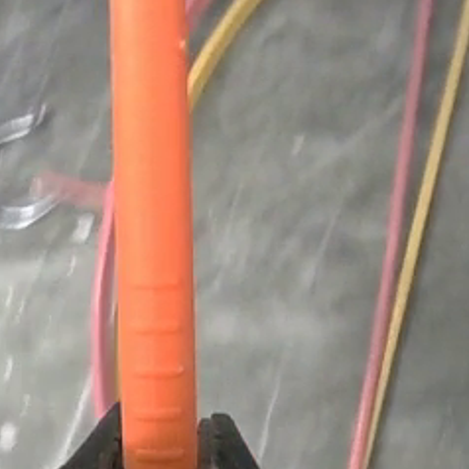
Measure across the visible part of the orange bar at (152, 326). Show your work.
Real size ≈ 1.0 cm
Edges: (119, 327), (194, 325)
Apparent size = √((194 - 119)² + (327 - 325)²) = 75 px
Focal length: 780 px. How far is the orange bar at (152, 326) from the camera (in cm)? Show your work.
Distance = focal length × real size / apparent size = 780 × 1.0 / 75 = 10.4 cm
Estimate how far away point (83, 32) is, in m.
0.359
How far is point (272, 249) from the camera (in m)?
0.318
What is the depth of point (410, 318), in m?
0.300
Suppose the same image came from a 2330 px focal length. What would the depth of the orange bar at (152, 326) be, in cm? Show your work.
Distance = focal length × real size / apparent size = 2330 × 1.0 / 75 = 31.1 cm
